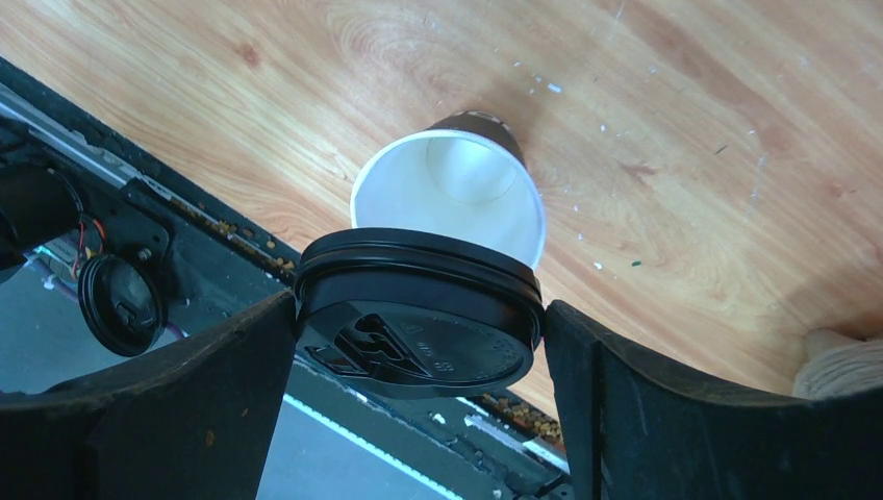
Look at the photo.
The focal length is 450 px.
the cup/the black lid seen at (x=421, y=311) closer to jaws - The black lid
